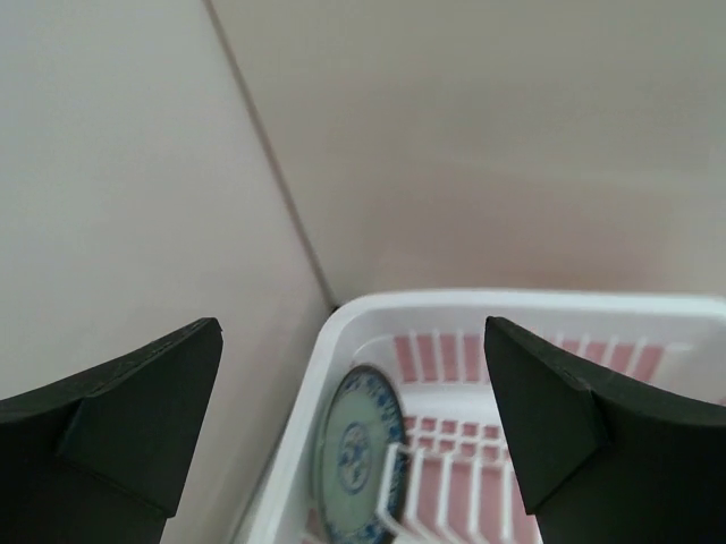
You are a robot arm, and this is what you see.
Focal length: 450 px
Which object lies further away from the lens, the spot at pixel column 38, row 76 or the rack seen at column 511, row 303?
the rack seen at column 511, row 303
The blue-patterned plate seen at column 356, row 452 further away than the spot at pixel column 483, row 281? Write 1 for yes and 0 for no.
0
Now determine: the spot at pixel column 550, row 382 or the spot at pixel column 523, row 313, which is farther from the camera?
the spot at pixel column 523, row 313
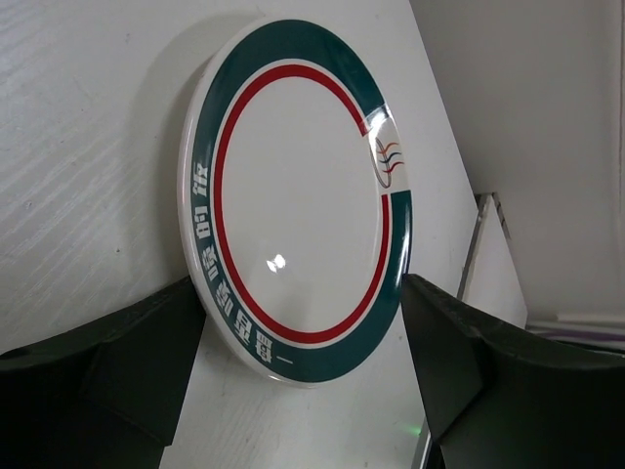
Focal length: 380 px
Which object lies further away from the lens, the spot at pixel column 480, row 413 or the plate seen at column 293, row 195?
the plate seen at column 293, row 195
The spot at pixel column 355, row 326 further away than the spot at pixel column 156, row 253? Write 1 for yes and 0 for no.
1
Now determine: the spot at pixel column 517, row 433 or the spot at pixel column 244, row 114, which is farther from the camera?
the spot at pixel column 244, row 114
